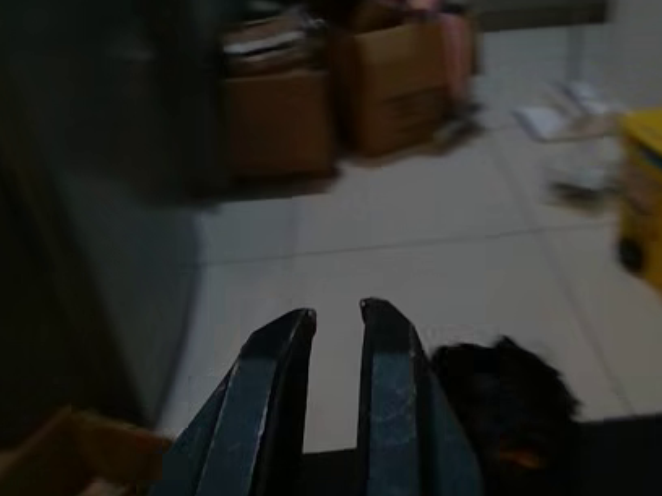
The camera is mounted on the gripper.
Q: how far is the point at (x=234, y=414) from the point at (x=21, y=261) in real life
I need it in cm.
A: 90 cm.
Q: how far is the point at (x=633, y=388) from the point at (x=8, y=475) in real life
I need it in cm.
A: 93 cm.
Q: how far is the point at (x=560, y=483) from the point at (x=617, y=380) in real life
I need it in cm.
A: 26 cm.
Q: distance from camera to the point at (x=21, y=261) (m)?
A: 0.89 m.
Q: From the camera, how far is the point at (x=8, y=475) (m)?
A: 0.86 m.
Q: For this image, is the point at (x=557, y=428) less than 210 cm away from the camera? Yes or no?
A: Yes.
